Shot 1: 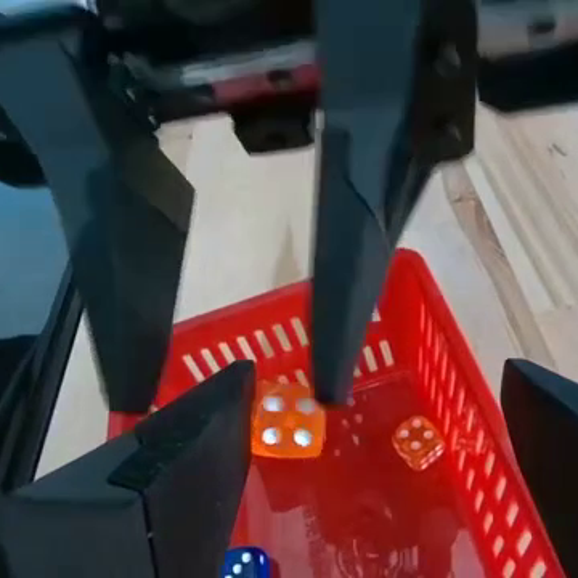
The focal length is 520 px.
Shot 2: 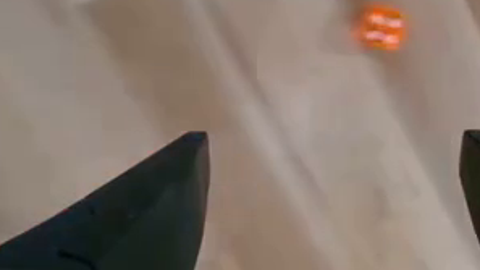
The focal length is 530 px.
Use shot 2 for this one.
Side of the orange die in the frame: right.
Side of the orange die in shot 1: right.
